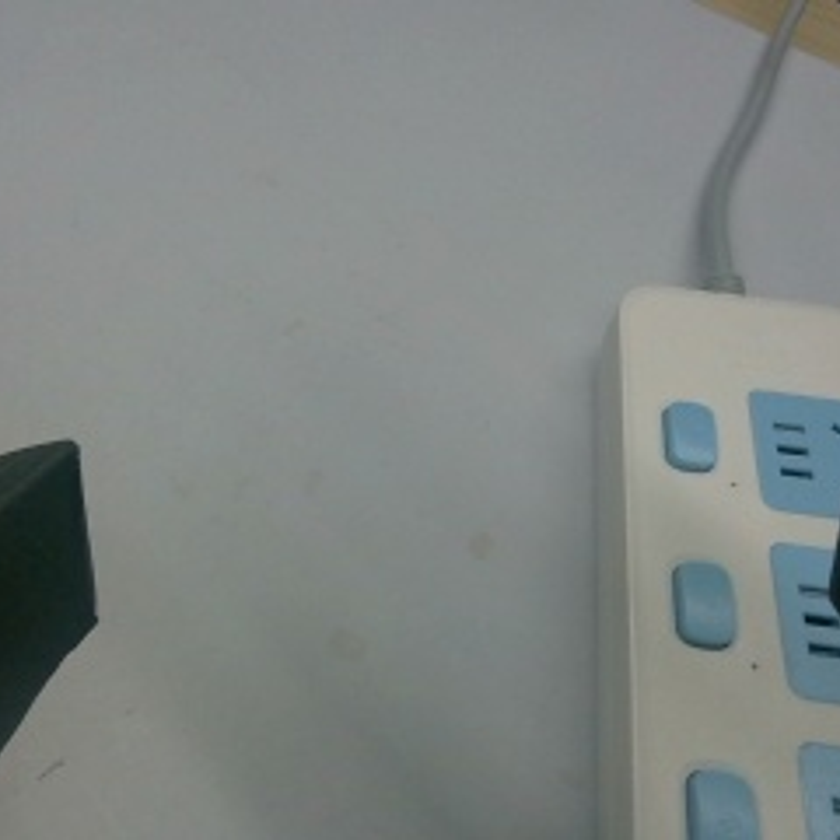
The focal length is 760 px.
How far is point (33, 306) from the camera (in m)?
0.240
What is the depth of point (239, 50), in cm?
32.1
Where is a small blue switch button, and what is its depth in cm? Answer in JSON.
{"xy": [705, 596], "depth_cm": 16.1}
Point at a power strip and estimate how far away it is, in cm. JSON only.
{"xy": [771, 740], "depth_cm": 14.6}
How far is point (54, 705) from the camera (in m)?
0.174
